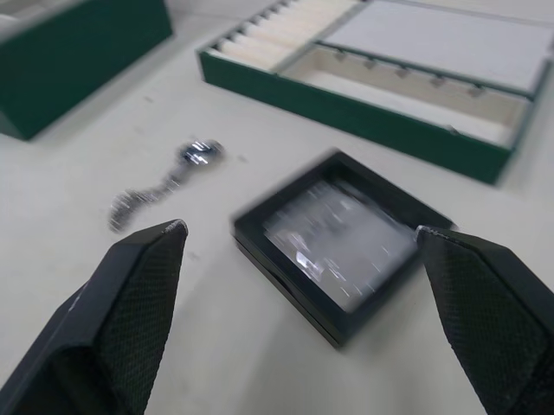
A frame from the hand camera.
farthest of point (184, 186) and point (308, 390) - point (184, 186)
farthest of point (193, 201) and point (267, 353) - point (193, 201)
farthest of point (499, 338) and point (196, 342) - point (196, 342)
